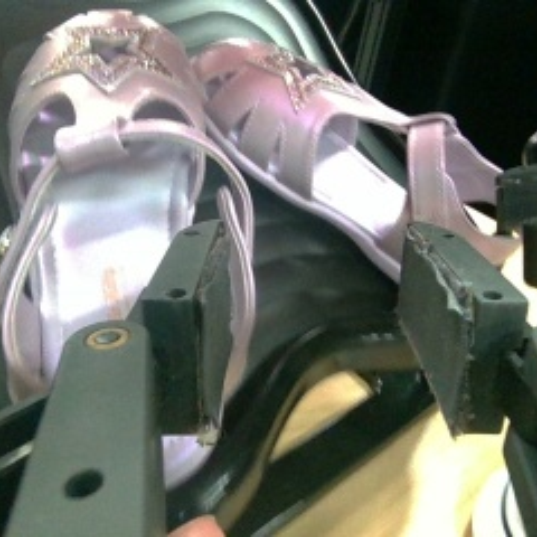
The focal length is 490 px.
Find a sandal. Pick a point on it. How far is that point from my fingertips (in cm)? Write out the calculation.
Where the fingertips would meet: pixel (327, 277), depth ≈ 11.2 cm
Sandal: pixel (285, 110), depth ≈ 21.4 cm
Ahead = object depth - fingertip depth = 21.4 - 11.2 = 10.2 cm
Right of the fingertips ≈ -0.9 cm
Down from the fingertips ≈ -7.2 cm
Total distance = √(ahead² + right² + down²) = √(10.2² + (-0.9)² + (-7.2)²) = 12.5 cm
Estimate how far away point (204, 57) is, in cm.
24.4
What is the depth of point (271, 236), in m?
0.221
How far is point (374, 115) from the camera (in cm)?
21.0
